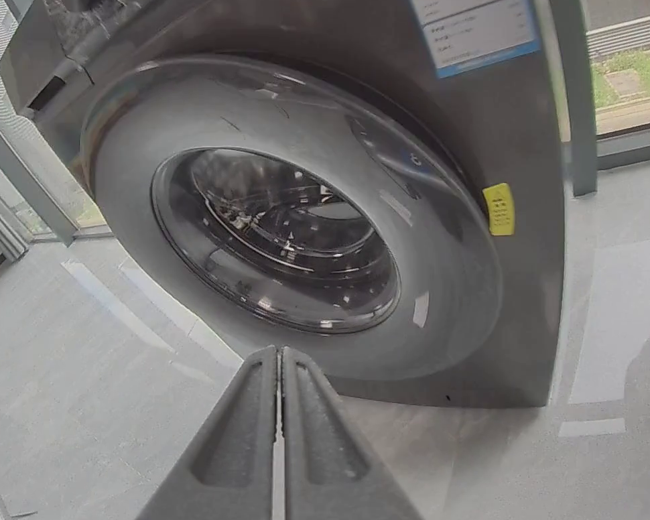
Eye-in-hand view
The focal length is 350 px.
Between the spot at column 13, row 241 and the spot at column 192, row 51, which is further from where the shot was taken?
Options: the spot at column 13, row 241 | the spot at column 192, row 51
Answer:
the spot at column 13, row 241
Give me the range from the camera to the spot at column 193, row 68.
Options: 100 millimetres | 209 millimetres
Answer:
209 millimetres
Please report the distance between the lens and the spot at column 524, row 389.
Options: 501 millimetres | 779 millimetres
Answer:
501 millimetres
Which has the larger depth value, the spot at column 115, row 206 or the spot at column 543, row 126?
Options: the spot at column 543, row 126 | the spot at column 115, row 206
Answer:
the spot at column 115, row 206
